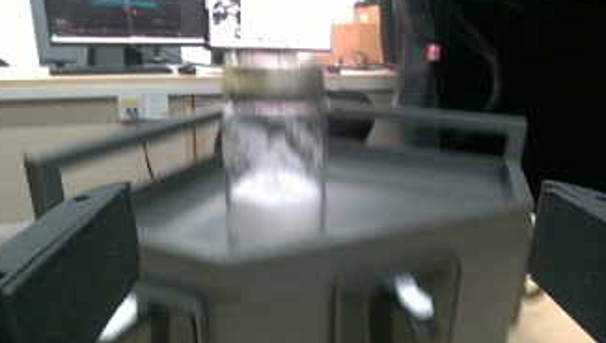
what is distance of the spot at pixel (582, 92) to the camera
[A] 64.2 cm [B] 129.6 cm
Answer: [B] 129.6 cm
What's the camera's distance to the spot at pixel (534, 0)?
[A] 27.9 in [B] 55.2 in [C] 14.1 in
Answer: [B] 55.2 in
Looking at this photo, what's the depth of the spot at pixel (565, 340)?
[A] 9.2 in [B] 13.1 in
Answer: [B] 13.1 in
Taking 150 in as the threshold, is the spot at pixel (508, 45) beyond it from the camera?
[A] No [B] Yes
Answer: [A] No
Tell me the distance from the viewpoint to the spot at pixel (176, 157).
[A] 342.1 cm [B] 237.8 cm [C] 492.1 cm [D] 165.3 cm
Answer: [D] 165.3 cm
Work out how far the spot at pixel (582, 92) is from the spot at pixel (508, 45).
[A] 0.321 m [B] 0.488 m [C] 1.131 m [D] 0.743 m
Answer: [A] 0.321 m
